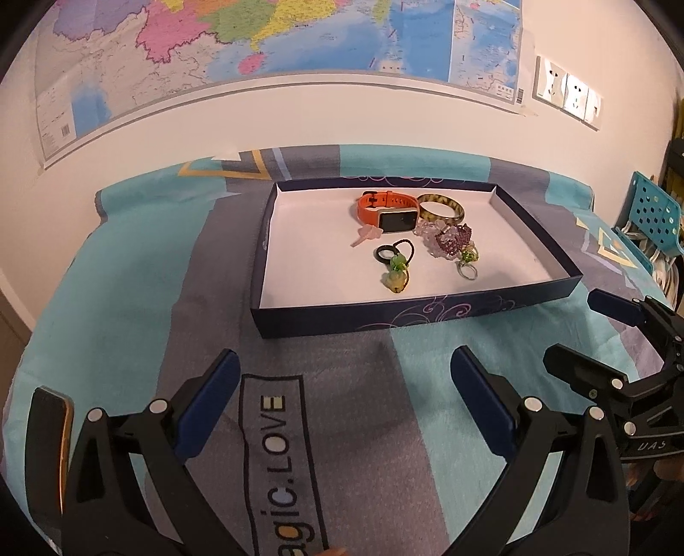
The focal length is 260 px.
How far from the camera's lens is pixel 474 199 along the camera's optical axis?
32.1 cm

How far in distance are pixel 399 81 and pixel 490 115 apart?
0.168m

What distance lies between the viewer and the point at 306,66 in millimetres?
262

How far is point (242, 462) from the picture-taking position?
0.358 feet

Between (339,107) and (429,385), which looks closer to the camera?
(429,385)

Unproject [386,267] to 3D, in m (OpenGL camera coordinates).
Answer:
(0.036, 0.008, -0.224)

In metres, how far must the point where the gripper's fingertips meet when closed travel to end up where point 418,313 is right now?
0.064

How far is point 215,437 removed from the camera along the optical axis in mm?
117

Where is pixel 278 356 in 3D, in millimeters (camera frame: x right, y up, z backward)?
(-43, -52, -162)

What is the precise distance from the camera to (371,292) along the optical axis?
7.95 inches

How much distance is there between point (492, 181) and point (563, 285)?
27.1 cm

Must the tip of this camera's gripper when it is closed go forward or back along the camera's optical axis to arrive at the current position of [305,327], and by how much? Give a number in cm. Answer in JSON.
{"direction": "forward", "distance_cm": 3.5}

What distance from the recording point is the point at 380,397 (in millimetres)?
144

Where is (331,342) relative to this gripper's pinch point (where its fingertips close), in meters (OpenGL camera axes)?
(-0.008, -0.010, -0.041)

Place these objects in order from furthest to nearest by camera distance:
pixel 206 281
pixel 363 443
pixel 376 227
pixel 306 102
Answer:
1. pixel 306 102
2. pixel 376 227
3. pixel 206 281
4. pixel 363 443

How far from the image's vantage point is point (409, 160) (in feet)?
1.160

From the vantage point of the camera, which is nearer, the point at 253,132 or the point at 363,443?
the point at 363,443

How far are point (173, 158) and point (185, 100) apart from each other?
0.311 feet

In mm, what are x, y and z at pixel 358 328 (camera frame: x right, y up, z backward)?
(10, -35, -174)

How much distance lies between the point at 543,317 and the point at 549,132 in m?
0.413

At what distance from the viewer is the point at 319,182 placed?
288 millimetres

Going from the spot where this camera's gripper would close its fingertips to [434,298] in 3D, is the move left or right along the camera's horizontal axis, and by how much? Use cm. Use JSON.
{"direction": "right", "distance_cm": 5.7}

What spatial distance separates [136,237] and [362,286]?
29.2 centimetres

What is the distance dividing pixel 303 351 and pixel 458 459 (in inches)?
4.70

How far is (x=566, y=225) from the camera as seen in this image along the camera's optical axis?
0.307m

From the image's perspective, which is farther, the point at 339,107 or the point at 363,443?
the point at 339,107

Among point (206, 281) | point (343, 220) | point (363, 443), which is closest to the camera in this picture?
point (363, 443)
